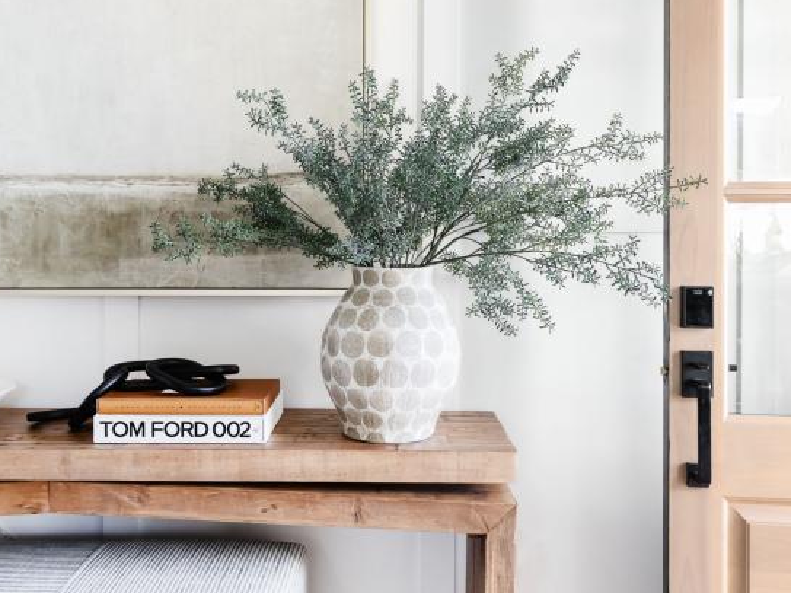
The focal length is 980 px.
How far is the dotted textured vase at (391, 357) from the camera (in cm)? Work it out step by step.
Opposite edges: (390, 267), (390, 445)
Physical span ~ 35.2 cm
Apparent span = 445 - 267 = 178 px
Distance = focal length * physical span / apparent span = 980 * 35.2 / 178 = 193.8 cm
